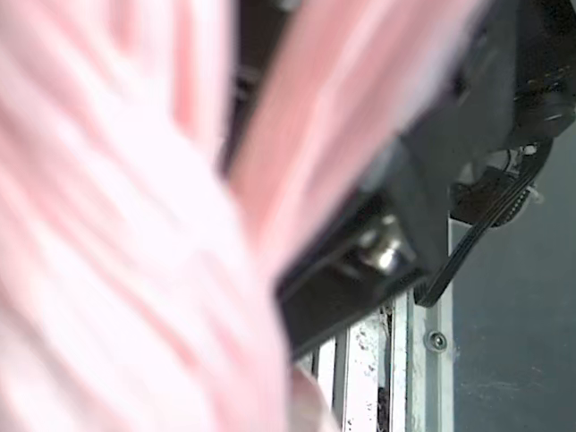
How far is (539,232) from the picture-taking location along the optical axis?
19.88 inches

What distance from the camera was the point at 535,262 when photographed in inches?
19.49

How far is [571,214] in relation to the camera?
52.4 centimetres

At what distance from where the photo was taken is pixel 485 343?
45.5 cm

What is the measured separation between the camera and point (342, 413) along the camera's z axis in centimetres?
39.5

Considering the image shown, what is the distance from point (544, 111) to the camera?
34.2 cm

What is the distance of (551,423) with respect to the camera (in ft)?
1.51

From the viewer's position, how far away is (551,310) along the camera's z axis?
0.49m

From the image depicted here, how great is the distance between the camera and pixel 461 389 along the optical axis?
0.44 metres
